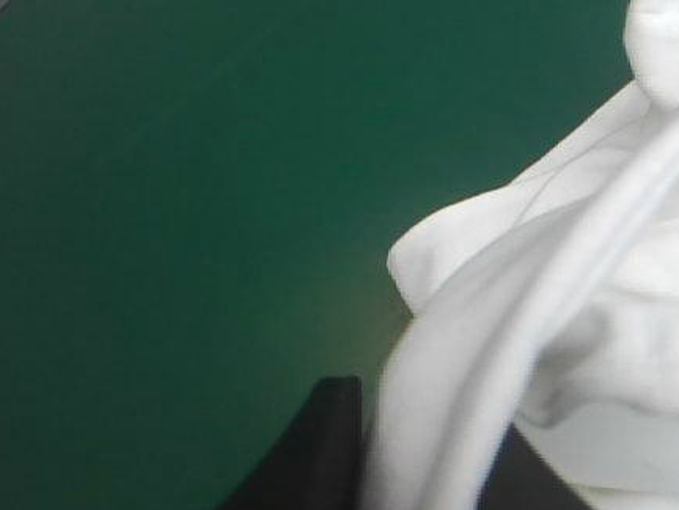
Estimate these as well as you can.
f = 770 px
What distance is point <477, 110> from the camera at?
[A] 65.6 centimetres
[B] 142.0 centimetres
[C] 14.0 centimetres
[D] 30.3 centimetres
D

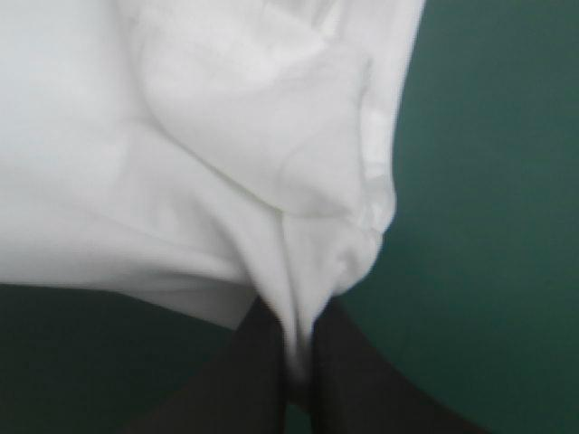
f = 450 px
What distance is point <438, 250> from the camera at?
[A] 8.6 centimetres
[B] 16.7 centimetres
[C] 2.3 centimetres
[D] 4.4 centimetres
B

